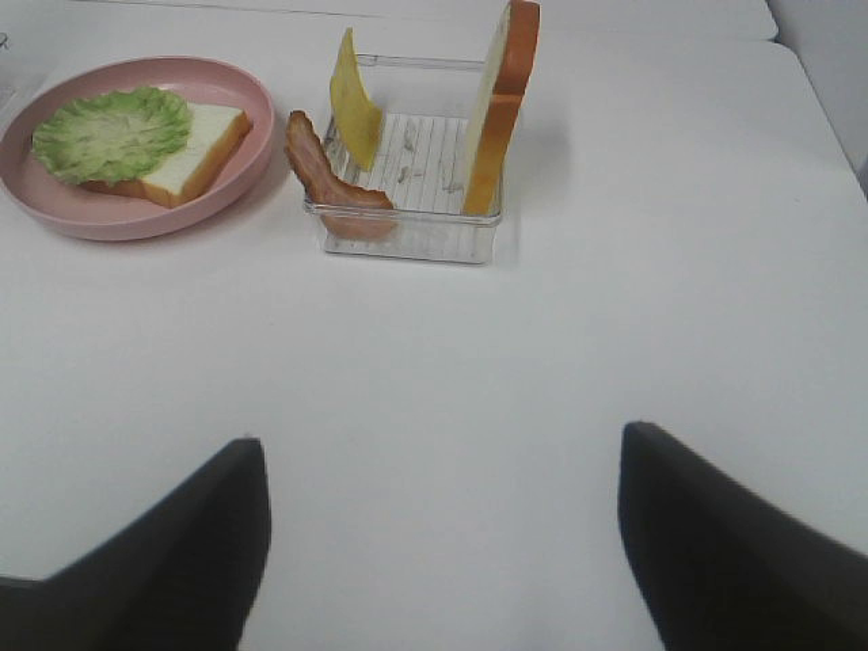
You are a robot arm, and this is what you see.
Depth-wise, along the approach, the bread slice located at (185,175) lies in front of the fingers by 16 in.
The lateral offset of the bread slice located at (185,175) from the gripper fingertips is 7 in left.
